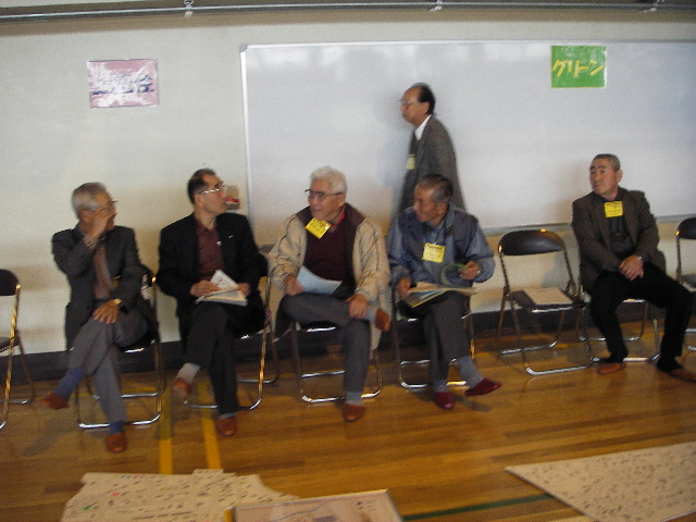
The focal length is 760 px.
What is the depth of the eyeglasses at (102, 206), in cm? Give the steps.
Endpoints: (88, 207), (116, 209)
Actual size: about 14.2 cm
Size in pixels = sqrt((116 - 88)^2 + (209 - 207)^2) = 28 px
Depth = focal length * actual size / size in pixels = 760 * 14.2 / 28 = 385.4 cm
